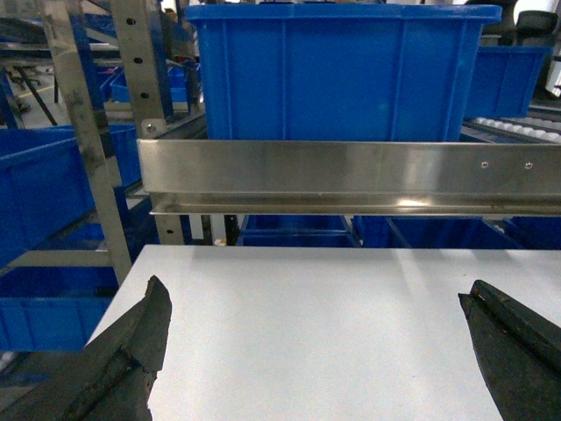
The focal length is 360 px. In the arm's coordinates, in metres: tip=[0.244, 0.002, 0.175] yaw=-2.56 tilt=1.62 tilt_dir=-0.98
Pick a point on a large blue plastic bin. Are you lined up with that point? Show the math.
Large blue plastic bin: at (342, 71)
Where the gripper would land if lowered straight down: below the image
Offset right in the image ≈ 0.055 m
Offset up in the image ≈ 0.372 m
Image right, in the arm's axes = (cos(yaw), sin(yaw)) = (cos(-2.56), sin(-2.56)) = (-0.836, -0.549)
Image up, in the arm's axes = (-sin(yaw), cos(yaw)) = (0.549, -0.836)
Move = offset right · image right + offset up · image up = 0.055 · (-0.836, -0.549) + 0.372 · (0.549, -0.836) = (0.158, -0.341) m
Goal = tip + move = (0.244, 0.002) + (0.158, -0.341) = (0.402, -0.339) m
Distance to move = √(0.158² + (-0.341)²) = 0.376 m
Lined up (within 0.02 m)? 0.376 ≥ 0.02, so no
